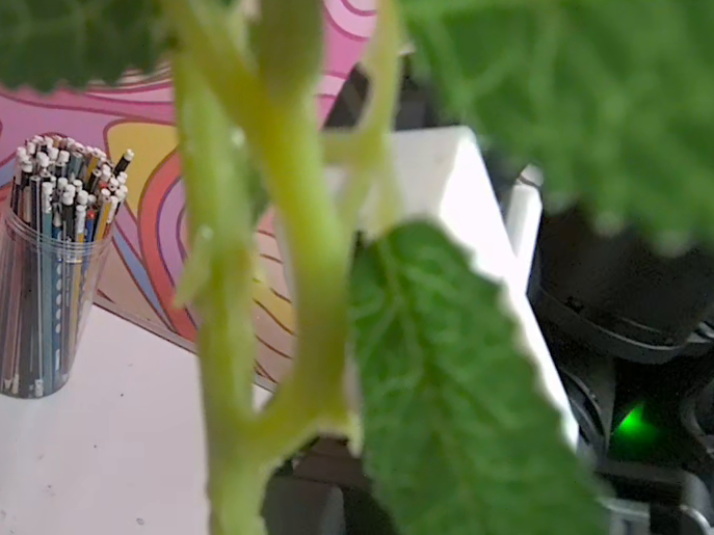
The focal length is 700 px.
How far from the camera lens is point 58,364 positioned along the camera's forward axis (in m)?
0.542

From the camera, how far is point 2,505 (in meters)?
0.450

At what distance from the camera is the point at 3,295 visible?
49.6 cm

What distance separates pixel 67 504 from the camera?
1.571 feet

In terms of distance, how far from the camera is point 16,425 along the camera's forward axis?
1.670 ft

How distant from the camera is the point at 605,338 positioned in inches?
8.86
